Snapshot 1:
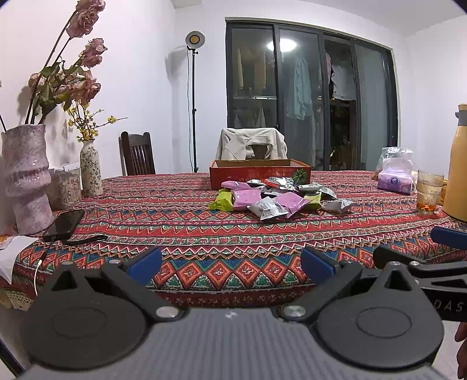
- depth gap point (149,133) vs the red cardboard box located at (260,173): 81.6 centimetres
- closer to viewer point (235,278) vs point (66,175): point (235,278)
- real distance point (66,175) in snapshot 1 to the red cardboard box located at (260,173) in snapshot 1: 58.9 centimetres
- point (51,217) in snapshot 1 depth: 38.0 centimetres
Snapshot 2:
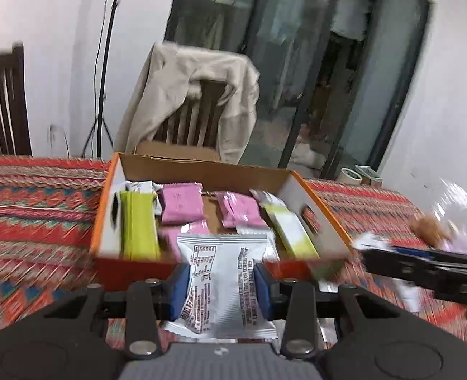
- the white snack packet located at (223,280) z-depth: 13.4 centimetres
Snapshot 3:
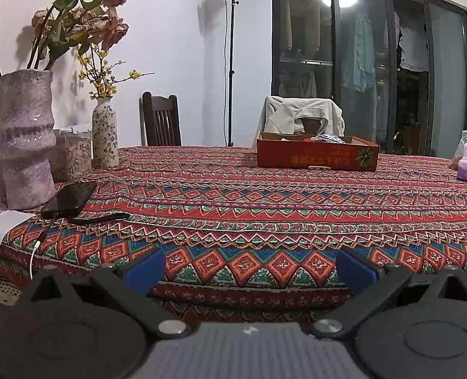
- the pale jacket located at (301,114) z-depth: 153.1 centimetres
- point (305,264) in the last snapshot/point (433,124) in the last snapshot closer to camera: point (305,264) in the last snapshot
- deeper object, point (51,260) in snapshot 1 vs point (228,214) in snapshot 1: point (228,214) in snapshot 1
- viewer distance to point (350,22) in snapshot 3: 197.8 centimetres
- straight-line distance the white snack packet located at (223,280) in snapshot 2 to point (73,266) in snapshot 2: 23.9 centimetres
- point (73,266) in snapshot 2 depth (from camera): 27.4 centimetres
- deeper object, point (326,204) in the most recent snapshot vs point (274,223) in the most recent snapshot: point (326,204) in the most recent snapshot
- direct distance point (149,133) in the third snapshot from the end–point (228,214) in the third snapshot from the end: 129.4 centimetres
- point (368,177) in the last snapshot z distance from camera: 57.8 centimetres
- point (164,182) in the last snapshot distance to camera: 52.6 centimetres
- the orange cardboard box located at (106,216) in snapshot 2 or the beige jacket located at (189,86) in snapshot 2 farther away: the beige jacket
